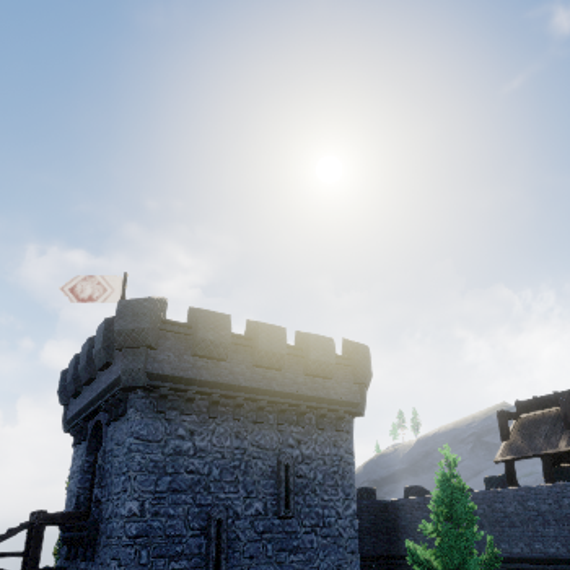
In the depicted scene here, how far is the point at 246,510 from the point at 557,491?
1157 centimetres

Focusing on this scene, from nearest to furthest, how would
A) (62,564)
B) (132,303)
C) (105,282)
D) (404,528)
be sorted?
(132,303), (62,564), (404,528), (105,282)

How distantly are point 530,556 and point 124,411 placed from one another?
52.5 ft

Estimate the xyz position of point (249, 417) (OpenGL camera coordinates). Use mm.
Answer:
(-1353, -5475, -20558)

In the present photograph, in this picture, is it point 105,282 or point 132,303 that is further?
point 105,282

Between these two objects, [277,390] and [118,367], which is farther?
[277,390]

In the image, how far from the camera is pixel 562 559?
17.1 m

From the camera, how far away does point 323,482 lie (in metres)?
21.1

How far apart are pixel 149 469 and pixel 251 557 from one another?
197 inches

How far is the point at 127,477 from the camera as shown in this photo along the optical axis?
690 inches

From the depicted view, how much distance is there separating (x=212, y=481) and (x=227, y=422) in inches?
88.5

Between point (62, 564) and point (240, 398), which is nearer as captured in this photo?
point (240, 398)

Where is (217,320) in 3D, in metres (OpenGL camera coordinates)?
(-2.56, -1.55, -20.39)

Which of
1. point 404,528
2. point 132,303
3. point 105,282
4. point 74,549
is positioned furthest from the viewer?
point 105,282

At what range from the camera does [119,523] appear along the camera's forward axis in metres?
17.0

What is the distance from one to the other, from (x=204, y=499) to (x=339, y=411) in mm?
7059

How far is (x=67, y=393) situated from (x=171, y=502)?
1147cm

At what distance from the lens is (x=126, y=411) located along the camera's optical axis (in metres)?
19.1

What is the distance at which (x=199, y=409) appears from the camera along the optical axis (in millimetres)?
19625

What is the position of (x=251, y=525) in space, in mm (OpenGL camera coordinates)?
(-1217, -9100, -18845)

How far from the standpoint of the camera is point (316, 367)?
22.2 meters

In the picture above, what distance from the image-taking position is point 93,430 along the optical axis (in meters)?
23.0

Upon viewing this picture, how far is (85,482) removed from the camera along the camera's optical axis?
22.4 metres
